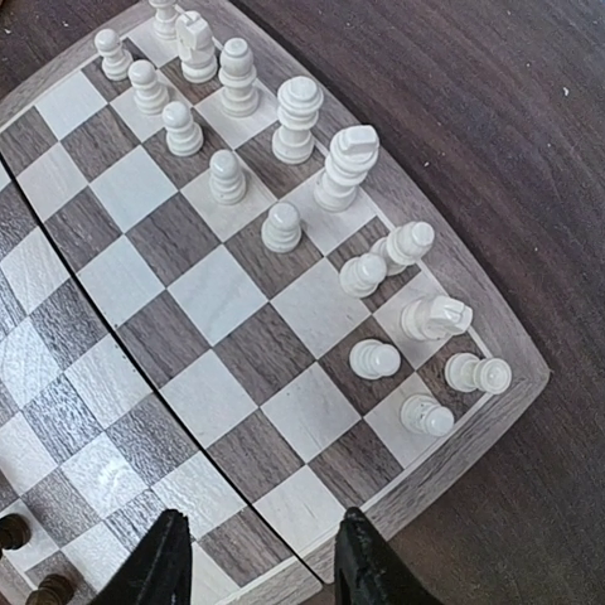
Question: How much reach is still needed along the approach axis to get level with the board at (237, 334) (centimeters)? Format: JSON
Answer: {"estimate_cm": 8.8}

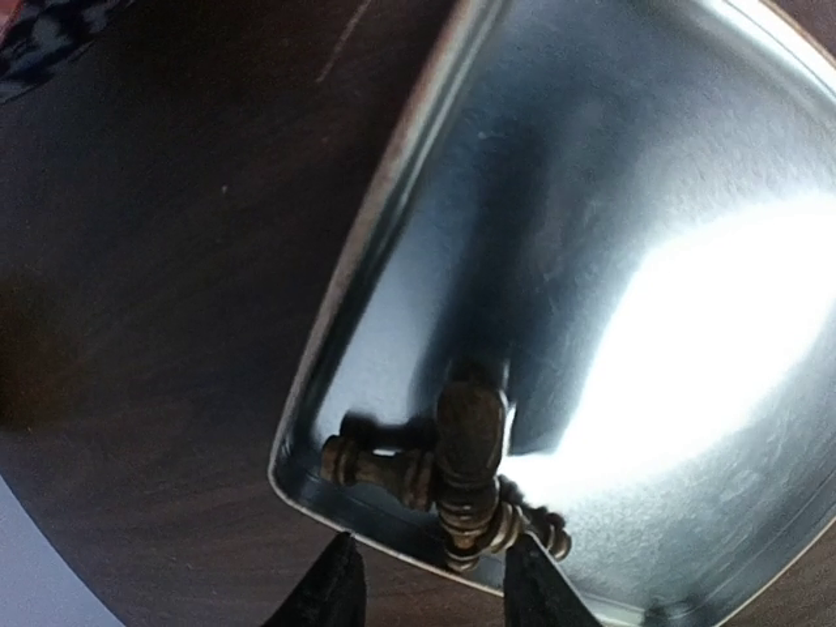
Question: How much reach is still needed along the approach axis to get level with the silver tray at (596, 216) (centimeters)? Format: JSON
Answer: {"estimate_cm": 2.9}

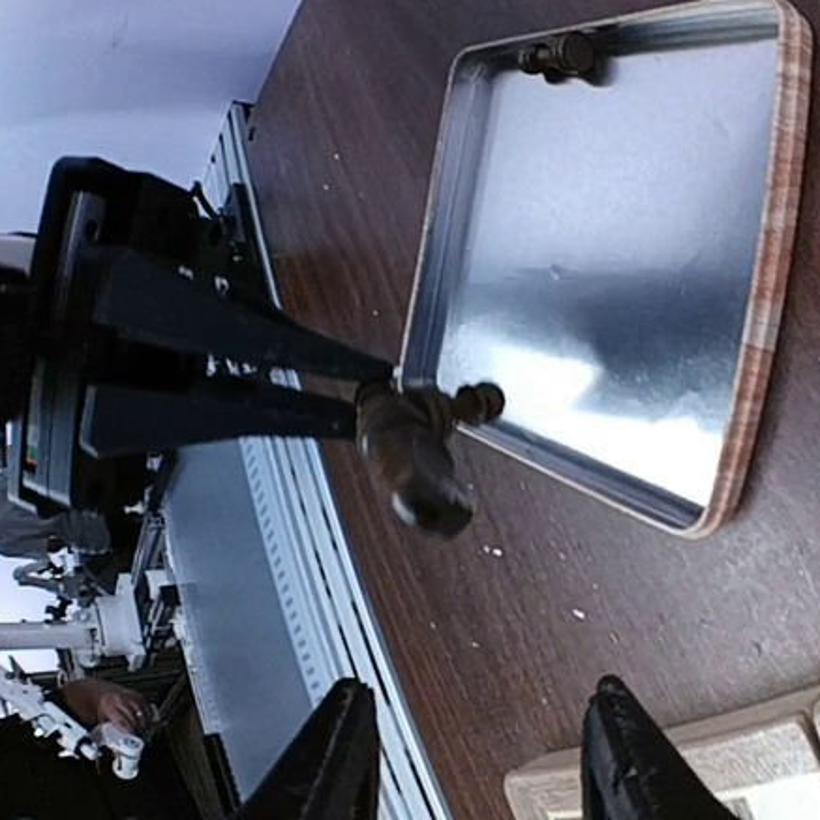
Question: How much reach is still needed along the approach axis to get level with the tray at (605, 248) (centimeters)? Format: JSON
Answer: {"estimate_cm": 16.0}

